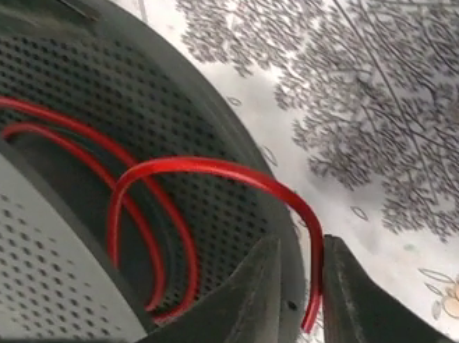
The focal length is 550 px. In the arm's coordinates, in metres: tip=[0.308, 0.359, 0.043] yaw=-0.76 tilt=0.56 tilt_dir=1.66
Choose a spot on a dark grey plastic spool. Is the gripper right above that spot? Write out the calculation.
Dark grey plastic spool: at (124, 81)
Where the gripper would land: (335, 204)
Error right in the image ~ -0.073 m
Error up in the image ~ 0.030 m
Image right, in the arm's axes = (cos(yaw), sin(yaw)) = (cos(-0.76), sin(-0.76)) = (0.725, -0.689)
Image up, in the arm's axes = (-sin(yaw), cos(yaw)) = (0.689, 0.725)
Move = error right * image right + error up * image up = -0.073 * (0.725, -0.689) + 0.030 * (0.689, 0.725) = (-0.032, 0.072) m
New position = tip + move = (0.308, 0.359) + (-0.032, 0.072) = (0.276, 0.431) m
Length of the move = sqrt((-0.032)**2 + 0.072**2) = 0.079 m
Lined up (within 0.02 m)? 0.079 >= 0.02, so no
